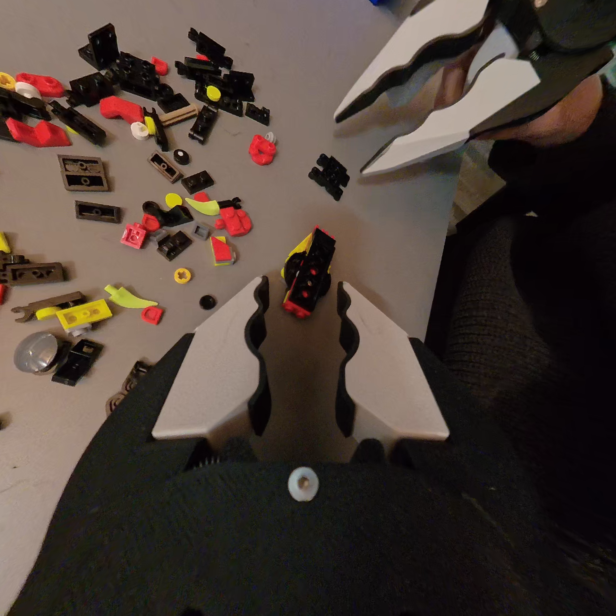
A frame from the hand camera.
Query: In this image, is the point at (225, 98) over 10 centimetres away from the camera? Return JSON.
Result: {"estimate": true}
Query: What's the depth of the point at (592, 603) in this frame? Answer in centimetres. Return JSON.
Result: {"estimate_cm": 11.4}
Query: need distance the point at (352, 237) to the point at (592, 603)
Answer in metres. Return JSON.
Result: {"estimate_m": 0.223}
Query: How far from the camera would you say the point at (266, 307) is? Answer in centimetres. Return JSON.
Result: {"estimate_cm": 10.9}
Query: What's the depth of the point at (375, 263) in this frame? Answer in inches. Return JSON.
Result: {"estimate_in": 8.1}
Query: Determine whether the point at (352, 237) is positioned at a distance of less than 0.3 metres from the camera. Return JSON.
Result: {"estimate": true}
